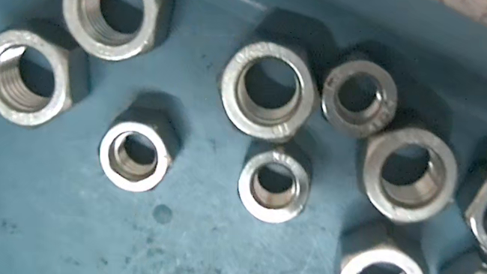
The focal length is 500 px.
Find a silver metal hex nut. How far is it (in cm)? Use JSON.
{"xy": [21, 106], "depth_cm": 13.2}
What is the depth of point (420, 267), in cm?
13.3
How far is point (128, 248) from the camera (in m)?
0.15
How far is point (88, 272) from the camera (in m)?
0.15
